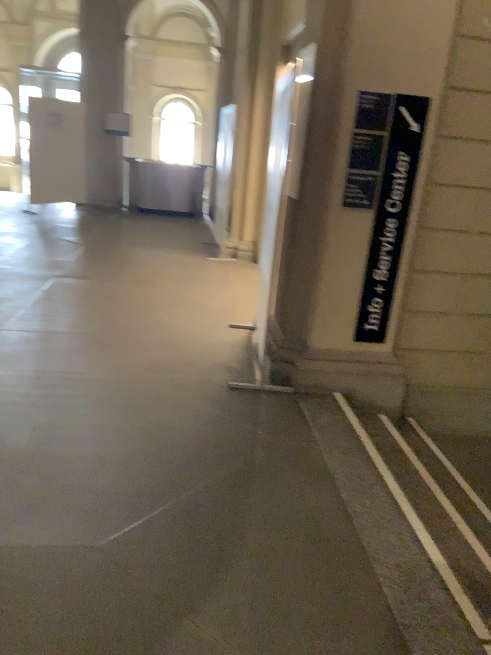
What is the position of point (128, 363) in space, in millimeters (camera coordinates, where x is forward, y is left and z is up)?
(3717, 806, -256)

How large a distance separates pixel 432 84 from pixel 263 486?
7.90ft

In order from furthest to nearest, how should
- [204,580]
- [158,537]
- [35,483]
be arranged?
[35,483]
[158,537]
[204,580]

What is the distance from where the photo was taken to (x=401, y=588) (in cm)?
200

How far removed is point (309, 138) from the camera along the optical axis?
3.34 m

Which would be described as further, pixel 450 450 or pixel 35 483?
pixel 450 450

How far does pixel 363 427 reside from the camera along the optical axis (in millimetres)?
3430

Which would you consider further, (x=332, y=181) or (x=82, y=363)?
(x=82, y=363)

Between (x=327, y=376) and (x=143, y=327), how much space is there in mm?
1633

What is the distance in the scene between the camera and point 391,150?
3207mm

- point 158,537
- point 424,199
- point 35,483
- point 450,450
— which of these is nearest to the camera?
point 158,537

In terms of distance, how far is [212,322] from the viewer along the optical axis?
15.5 ft

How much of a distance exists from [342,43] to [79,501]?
8.94 ft

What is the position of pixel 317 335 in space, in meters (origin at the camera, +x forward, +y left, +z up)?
(3.59, -0.46, -0.06)

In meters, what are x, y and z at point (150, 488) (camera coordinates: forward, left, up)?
(2.43, 0.42, -0.72)

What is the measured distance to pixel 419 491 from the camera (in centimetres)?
287

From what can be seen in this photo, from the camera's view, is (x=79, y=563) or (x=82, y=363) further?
(x=82, y=363)

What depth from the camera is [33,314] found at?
4512 millimetres

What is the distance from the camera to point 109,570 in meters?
1.95

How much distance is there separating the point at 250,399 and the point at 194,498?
1065 mm

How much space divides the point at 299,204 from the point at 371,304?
0.79 metres

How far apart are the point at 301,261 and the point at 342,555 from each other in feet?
6.41

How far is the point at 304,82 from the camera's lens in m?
3.31
